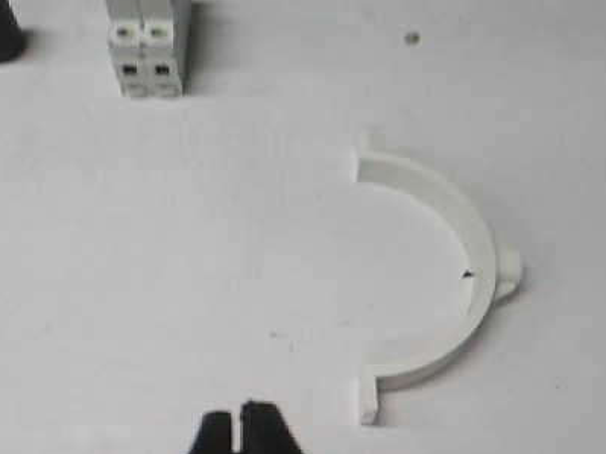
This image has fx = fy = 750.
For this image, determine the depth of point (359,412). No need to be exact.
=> 0.32 m.
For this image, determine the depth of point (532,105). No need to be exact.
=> 0.42 m.
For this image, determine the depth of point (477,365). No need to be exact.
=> 0.34 m.
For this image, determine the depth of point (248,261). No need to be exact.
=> 0.37 m.
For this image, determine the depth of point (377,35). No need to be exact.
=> 0.45 m.
